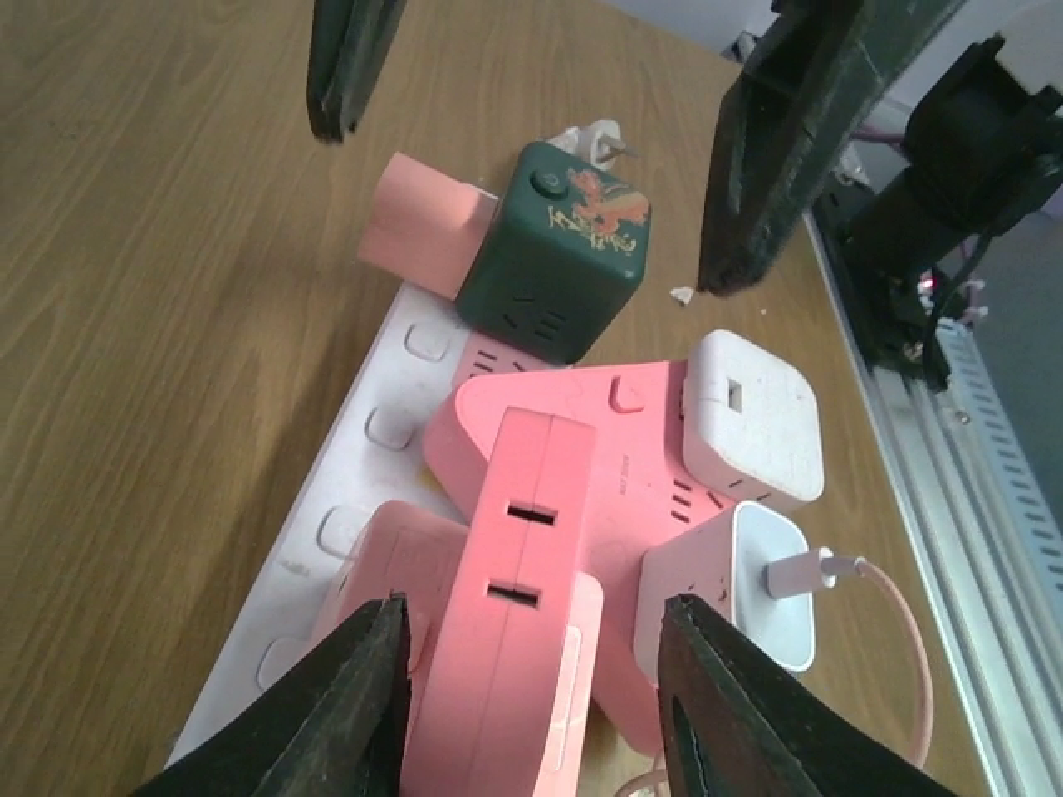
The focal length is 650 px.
Prompt: Horizontally speaking, is the white charger seen at (751, 415) between the green cube seen at (558, 264) and the left edge of the image?
Response: No

Prompt: Of the green cube seen at (558, 264) and the white charger seen at (751, 415), how many sit further right in the photo than the white charger seen at (751, 415): one or none?
Response: None

Prompt: Sweeping your gaze down the frame from its upper edge, which would you notice first, the white charger seen at (751, 415) or the green cube seen at (558, 264)?
Response: The green cube

